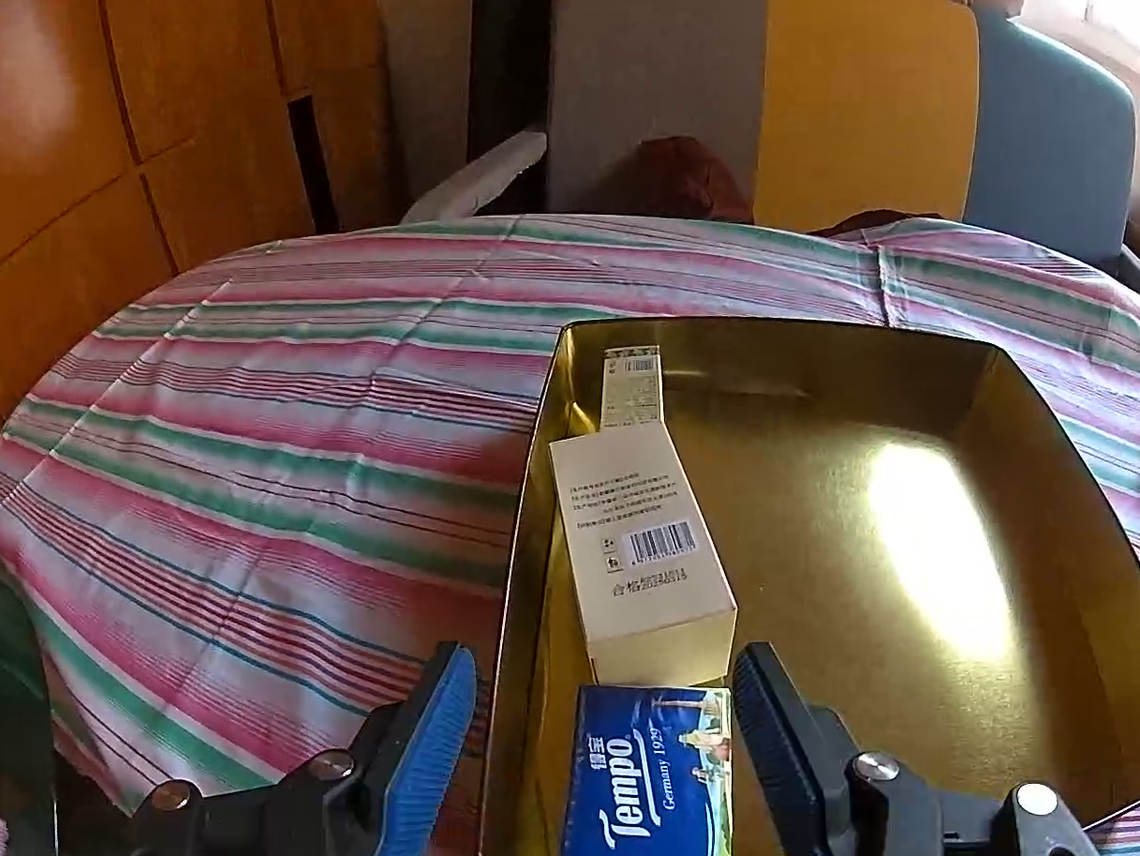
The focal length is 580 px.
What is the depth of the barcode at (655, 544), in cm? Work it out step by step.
Real span ≈ 2.3 cm
Edges: (628, 551), (692, 535)
Span in pixels = √((692 − 628)² + (551 − 535)²) = 66 px
Depth = focal length × real span ÷ span in pixels = 580 × 2.3 ÷ 66 = 20.2 cm
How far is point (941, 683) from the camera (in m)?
0.21
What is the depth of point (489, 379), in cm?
35.9
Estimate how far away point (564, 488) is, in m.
0.22
